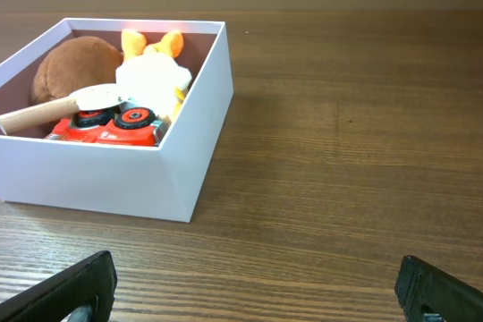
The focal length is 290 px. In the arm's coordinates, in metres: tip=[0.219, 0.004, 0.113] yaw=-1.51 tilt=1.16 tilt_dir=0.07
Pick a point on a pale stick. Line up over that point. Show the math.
Pale stick: at (40, 114)
Spot straight below the gripper: below the picture
Offset right in the picture ≈ -0.193 m
Offset up in the picture ≈ 0.157 m
Picture right, in the arm's axes = (cos(yaw), sin(yaw)) = (cos(-1.51), sin(-1.51)) = (0.061, -0.998)
Picture up, in the arm's axes = (-sin(yaw), cos(yaw)) = (0.998, 0.061)
Move = offset right × picture right + offset up × picture up = -0.193 × (0.061, -0.998) + 0.157 × (0.998, 0.061) = (0.145, 0.202) m
Target = tip + move = (0.219, 0.004) + (0.145, 0.202) = (0.364, 0.206) m
Distance to move = √(0.145² + 0.202²) = 0.249 m
Already lined up (within 0.02 m)? 0.249 ≥ 0.02, so no
